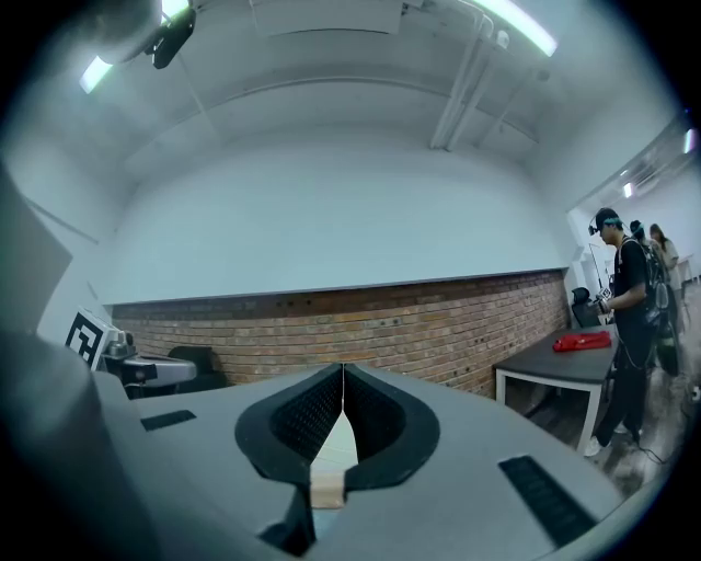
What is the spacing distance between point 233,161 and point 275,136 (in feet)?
1.548

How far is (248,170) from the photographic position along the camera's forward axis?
1115 millimetres

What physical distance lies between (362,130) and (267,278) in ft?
5.377

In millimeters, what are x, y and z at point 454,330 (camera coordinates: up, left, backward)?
(-337, -729, -1011)

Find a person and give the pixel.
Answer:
(627, 317)

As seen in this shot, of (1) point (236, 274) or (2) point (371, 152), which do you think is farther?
(2) point (371, 152)

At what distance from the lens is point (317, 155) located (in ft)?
3.860

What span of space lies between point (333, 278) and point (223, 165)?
1510 mm

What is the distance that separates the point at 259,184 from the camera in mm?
1077

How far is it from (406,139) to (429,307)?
1.611 m

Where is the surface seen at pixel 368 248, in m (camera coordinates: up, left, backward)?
(0.200, -0.120, -0.977)

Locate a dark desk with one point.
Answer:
(548, 361)

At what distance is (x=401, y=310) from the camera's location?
3.393 ft

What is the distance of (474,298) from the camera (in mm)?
1076

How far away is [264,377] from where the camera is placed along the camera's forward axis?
885 mm

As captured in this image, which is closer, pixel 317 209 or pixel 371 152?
pixel 317 209

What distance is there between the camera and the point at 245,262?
920 mm

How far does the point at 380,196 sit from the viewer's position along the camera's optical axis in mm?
1085

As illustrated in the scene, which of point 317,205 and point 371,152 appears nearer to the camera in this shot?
point 317,205
